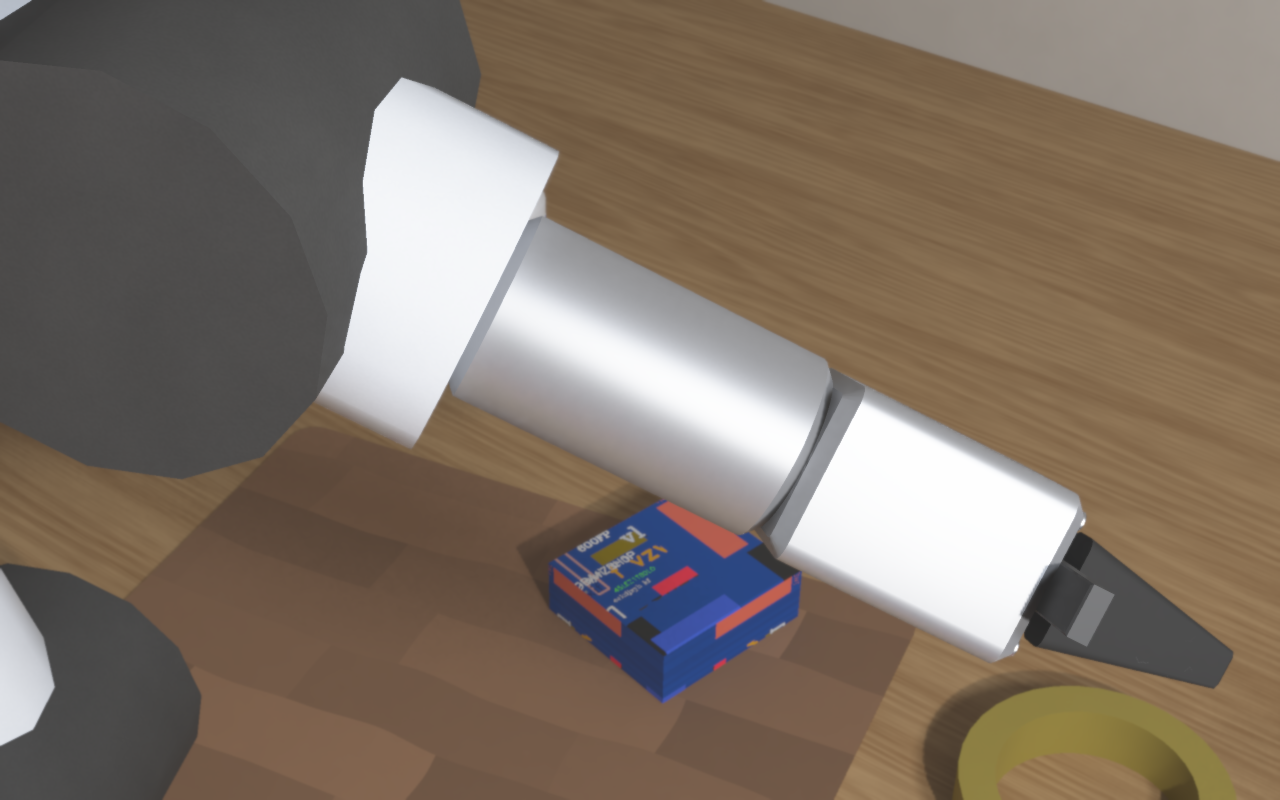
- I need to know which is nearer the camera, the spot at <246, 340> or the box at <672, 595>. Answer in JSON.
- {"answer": "spot at <246, 340>"}
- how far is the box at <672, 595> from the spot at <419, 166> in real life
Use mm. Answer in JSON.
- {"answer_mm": 406}
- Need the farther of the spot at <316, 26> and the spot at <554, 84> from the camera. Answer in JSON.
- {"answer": "spot at <554, 84>"}
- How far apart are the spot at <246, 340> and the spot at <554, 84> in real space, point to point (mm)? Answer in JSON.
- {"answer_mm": 857}
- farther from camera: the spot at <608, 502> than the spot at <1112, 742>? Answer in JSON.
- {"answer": true}
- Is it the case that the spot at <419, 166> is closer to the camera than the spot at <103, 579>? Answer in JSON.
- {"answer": true}
